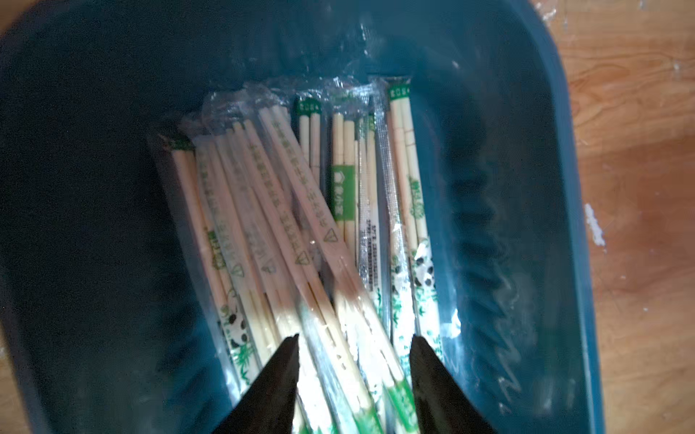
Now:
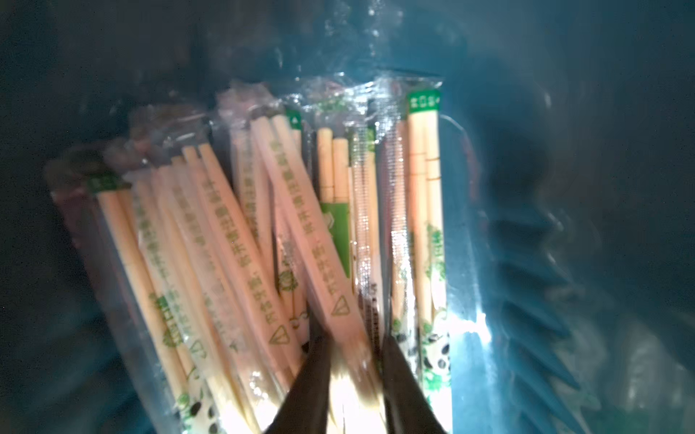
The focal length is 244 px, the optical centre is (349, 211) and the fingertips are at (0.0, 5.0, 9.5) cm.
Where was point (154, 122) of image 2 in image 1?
[215, 103]
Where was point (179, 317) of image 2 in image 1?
[225, 245]
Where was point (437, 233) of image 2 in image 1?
[415, 182]
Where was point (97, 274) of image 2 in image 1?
[175, 210]
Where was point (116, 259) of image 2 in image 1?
[183, 201]
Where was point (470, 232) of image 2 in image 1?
[436, 193]
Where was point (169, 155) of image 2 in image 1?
[224, 126]
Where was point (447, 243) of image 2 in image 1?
[424, 193]
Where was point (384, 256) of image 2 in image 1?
[380, 203]
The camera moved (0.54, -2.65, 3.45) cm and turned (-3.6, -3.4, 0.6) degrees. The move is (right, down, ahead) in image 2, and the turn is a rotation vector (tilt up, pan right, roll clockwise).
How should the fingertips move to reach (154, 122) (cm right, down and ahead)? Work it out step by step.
Same point in image 1: (215, 103)
Lens distortion: small
Without the rotation = (215, 103) rotated by (3.6, 3.4, -0.6) degrees = (228, 89)
Parallax in x = 228 - 154 = 74 px
Pixels from centre = 228 - 349 = -121 px
Depth = (focal length × move right - pixels from centre × move ahead) / parallax = (244 × 0.54 - (-121) × 3.45) / 74 = (131.76 - (-417.45)) / 74 = 549.21 / 74 = 7.4 cm
Right of the camera ≈ -6.0 cm
Down from the camera ≈ -2.5 cm
Offset = (right, down, depth) - fingertips = (-6.0, -2.5, 7.4) - (0.0, 5.0, 9.5) = (-6.0, -7.5, -2.1) cm
Between the fingers? no
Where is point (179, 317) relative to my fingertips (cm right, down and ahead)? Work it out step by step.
Same point in image 1: (225, 245)
Lens distortion: small
Without the rotation = (225, 245) rotated by (3.6, 3.4, -0.6) degrees = (244, 230)
Parallax in y = 230 - 317 = -87 px
Pixels from centre = 230 - 211 = 19 px
Depth = (focal length × move down - pixels from centre × move ahead) / parallax = (244 × (-2.65) - 19 × 3.45) / (-87) = (-646.6 - 65.55) / (-87) = -712.15 / (-87) = 8.2 cm
Right of the camera ≈ -5.7 cm
Down from the camera ≈ 3.4 cm
Offset = (right, down, depth) - fingertips = (-5.7, 3.4, 8.2) - (0.0, 5.0, 9.5) = (-5.7, -1.6, -1.3) cm
Between the fingers? no
